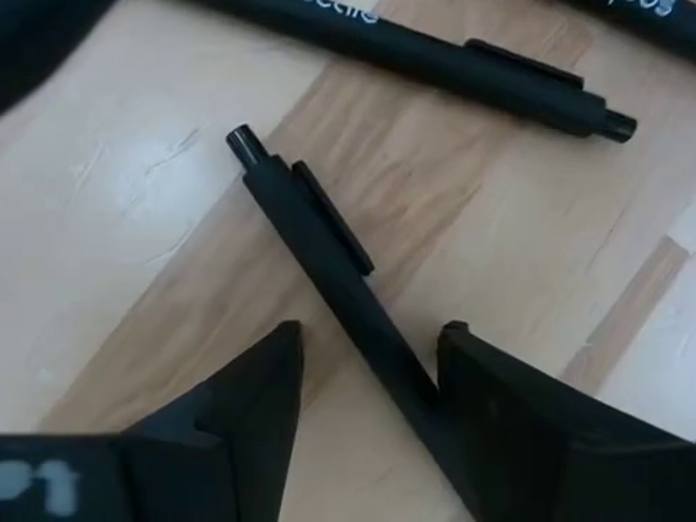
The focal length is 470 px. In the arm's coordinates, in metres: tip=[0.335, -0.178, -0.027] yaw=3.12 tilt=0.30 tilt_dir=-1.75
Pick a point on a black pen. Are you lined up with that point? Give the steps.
Black pen: at (321, 251)
Where the gripper would land: (369, 347)
Error right in the image ≈ -0.011 m
Error up in the image ≈ 0.023 m
Image right, in the arm's axes = (cos(yaw), sin(yaw)) = (cos(3.12), sin(3.12)) = (-1.000, 0.022)
Image up, in the arm's axes = (-sin(yaw), cos(yaw)) = (-0.022, -1.000)
Move = error right * image right + error up * image up = -0.011 * (-1.000, 0.022) + 0.023 * (-0.022, -1.000) = (0.010, -0.023) m
New position = tip + move = (0.335, -0.178) + (0.010, -0.023) = (0.345, -0.201) m
Length of the move = sqrt(0.010^2 + (-0.023)^2) = 0.025 m
Lined up (within 0.02 m)? 0.025 >= 0.02, so no
